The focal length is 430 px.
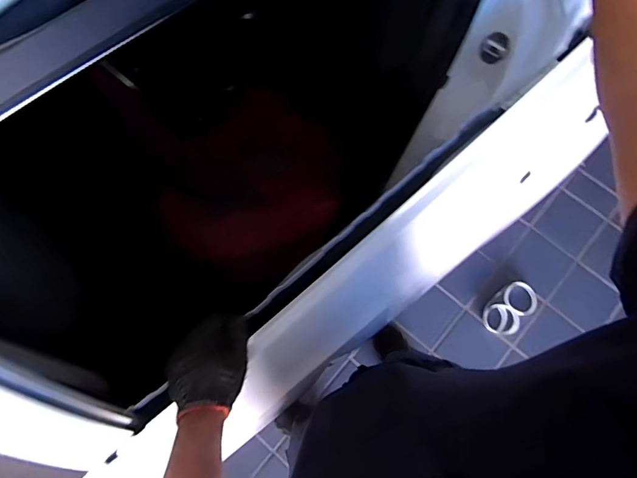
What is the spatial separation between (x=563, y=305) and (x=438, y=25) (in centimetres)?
118.3

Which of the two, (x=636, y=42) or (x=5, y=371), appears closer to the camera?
(x=636, y=42)

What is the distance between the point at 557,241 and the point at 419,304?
57.5 cm

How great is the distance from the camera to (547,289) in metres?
1.57

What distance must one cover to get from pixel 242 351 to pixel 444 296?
1184 mm

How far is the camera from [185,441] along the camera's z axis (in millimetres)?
471

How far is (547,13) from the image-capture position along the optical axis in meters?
0.80

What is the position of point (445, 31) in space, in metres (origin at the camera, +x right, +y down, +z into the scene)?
(0.247, -0.405, 0.831)

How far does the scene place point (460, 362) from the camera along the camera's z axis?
1544mm

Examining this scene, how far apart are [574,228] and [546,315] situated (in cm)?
33.1

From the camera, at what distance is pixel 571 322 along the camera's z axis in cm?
154.1

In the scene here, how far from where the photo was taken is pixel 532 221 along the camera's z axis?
65.22 inches

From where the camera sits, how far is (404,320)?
1.57m

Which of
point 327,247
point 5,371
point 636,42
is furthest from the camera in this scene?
point 327,247

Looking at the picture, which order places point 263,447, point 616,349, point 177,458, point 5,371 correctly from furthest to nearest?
point 263,447 > point 177,458 > point 5,371 > point 616,349

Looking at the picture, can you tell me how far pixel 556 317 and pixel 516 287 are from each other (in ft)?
0.55

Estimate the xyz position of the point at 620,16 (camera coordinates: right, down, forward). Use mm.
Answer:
(243, -178, 342)

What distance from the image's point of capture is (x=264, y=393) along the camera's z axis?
2.135 ft

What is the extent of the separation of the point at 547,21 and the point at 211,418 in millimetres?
890

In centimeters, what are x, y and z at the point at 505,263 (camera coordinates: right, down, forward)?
(70.8, 9.3, 161.3)

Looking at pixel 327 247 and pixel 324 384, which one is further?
pixel 324 384

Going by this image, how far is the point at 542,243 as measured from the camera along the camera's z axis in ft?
5.34

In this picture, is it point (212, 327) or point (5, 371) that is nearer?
point (5, 371)
